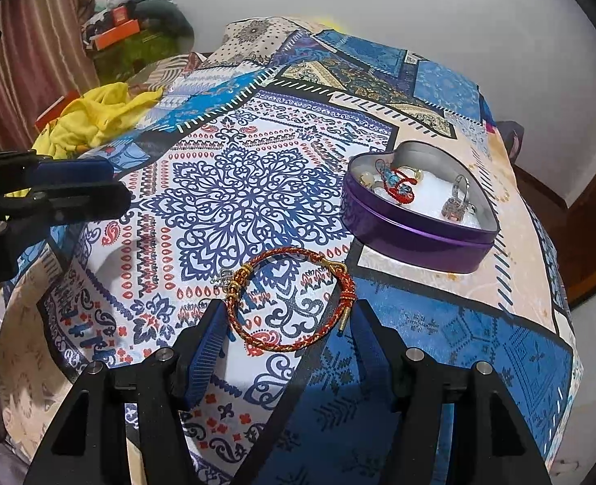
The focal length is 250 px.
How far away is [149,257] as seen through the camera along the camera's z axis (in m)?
0.123

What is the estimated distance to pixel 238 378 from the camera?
0.097m

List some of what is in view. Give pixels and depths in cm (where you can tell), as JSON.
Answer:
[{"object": "busy patchwork bedspread", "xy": [253, 186], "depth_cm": 17.7}, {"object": "purple heart-shaped tin", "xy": [416, 218], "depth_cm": 11.6}, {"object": "red-and-gold braided bracelet", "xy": [290, 299]}]

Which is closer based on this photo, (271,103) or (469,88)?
(271,103)

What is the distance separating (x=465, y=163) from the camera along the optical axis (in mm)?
205

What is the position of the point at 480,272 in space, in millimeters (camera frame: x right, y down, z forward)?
(117, 19, 128)

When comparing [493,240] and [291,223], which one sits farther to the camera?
[291,223]

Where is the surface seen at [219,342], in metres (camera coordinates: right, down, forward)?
(-0.034, 0.044, 0.100)

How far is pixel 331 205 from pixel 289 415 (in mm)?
129

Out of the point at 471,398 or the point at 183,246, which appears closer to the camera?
the point at 471,398

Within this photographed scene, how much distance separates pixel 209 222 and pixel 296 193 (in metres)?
0.063

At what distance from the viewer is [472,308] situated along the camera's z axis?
4.41 inches

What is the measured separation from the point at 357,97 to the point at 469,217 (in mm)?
205

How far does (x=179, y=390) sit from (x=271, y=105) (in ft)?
0.907

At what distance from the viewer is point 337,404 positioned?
9.2 cm

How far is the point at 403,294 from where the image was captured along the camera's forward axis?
0.123 meters

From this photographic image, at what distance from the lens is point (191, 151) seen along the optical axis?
18.8 centimetres

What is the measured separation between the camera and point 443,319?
0.364ft
